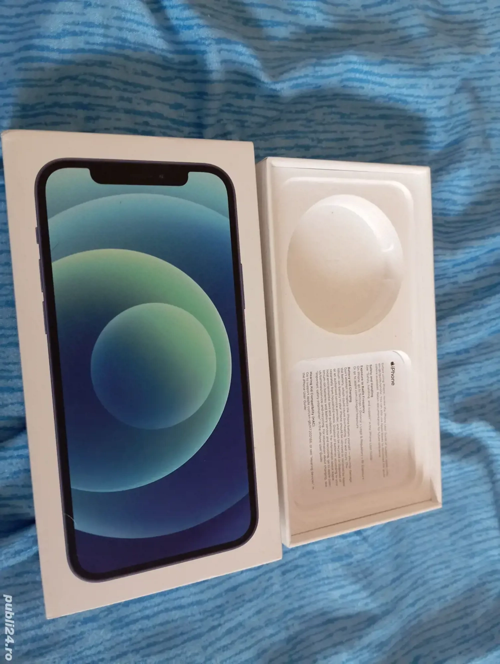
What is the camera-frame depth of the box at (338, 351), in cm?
24.7
